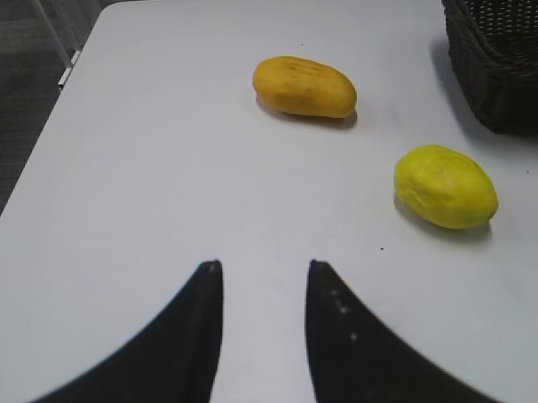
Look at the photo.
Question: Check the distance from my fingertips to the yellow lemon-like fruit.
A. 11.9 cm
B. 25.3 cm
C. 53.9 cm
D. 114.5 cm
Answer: B

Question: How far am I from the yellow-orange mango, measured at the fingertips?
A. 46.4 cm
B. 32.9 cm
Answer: B

